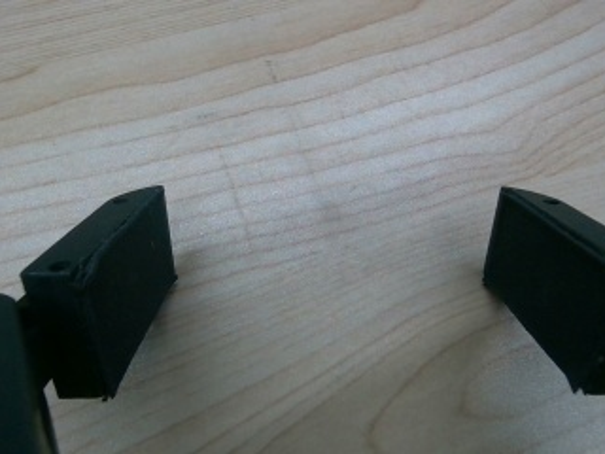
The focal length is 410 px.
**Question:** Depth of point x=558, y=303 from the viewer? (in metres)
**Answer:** 0.07 m

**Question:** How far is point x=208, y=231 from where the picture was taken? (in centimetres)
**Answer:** 11 cm

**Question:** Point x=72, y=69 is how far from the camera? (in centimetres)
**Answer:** 13 cm

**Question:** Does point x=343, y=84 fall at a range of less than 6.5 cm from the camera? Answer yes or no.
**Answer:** no

